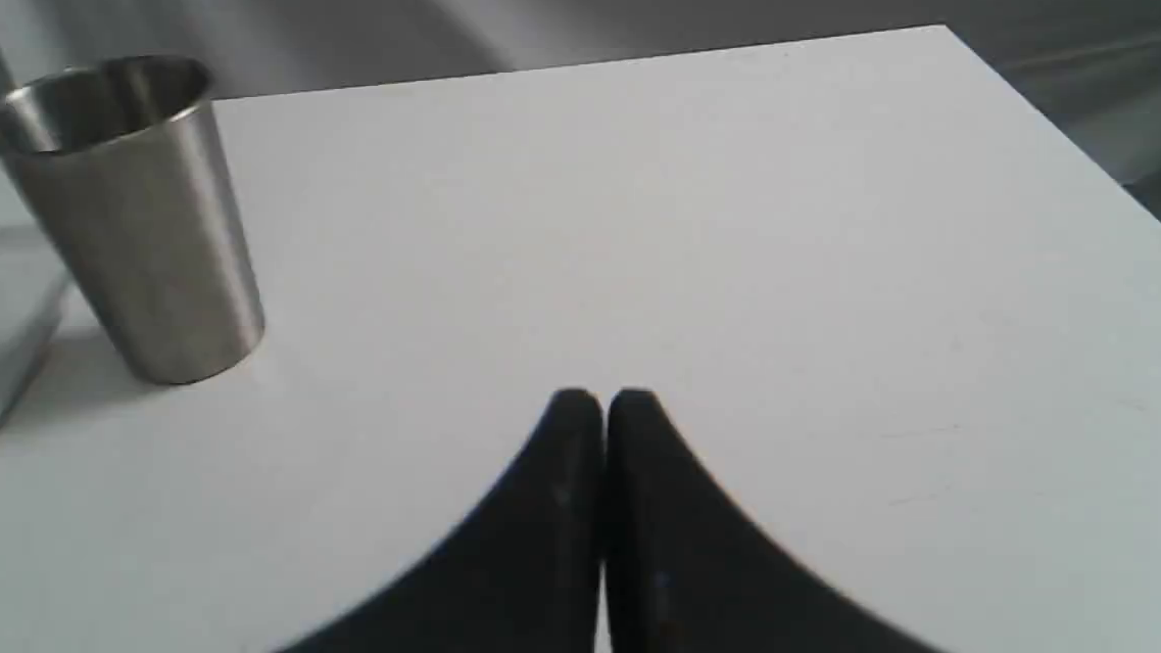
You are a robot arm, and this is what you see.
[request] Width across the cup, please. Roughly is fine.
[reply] roughly 0.07 meters
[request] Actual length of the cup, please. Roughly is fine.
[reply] Estimated 0.14 meters.
